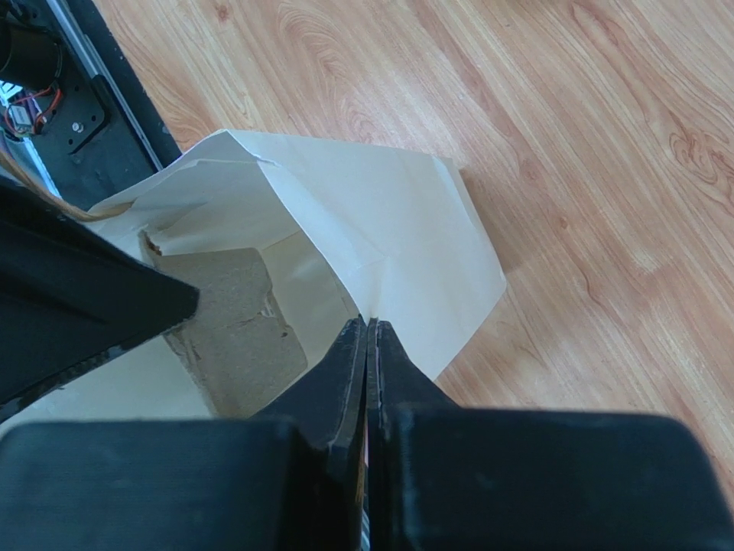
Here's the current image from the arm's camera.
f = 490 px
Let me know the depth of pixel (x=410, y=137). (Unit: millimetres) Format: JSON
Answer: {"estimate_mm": 424}
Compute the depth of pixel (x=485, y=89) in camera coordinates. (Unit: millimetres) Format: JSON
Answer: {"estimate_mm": 402}
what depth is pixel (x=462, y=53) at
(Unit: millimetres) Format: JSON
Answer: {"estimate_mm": 406}
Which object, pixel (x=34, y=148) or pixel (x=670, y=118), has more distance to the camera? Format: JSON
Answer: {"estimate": "pixel (x=34, y=148)"}
